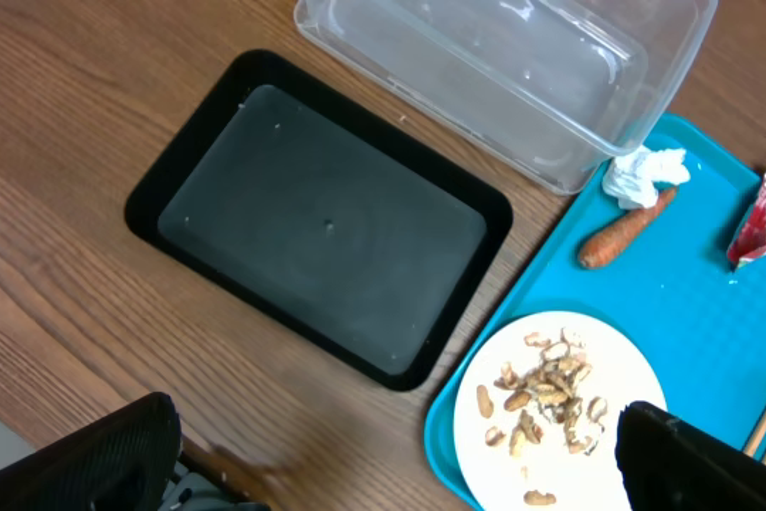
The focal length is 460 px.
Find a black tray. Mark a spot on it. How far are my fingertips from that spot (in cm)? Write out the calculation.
Where the fingertips would meet: at (394, 419), depth ≈ 9.5 cm
Black tray: at (292, 198), depth ≈ 39.9 cm
Forward = object depth - fingertip depth = 39.9 - 9.5 = 30.4 cm
Right of the fingertips ≈ -9.1 cm
Down from the fingertips ≈ -8.4 cm
Distance = √(forward² + right² + down²) = √(30.4² + (-9.1)² + (-8.4)²) = 32.8 cm
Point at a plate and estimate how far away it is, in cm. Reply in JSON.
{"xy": [583, 477], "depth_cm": 38.3}
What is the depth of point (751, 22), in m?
0.501
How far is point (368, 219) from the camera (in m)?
0.404
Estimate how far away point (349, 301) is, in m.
0.391
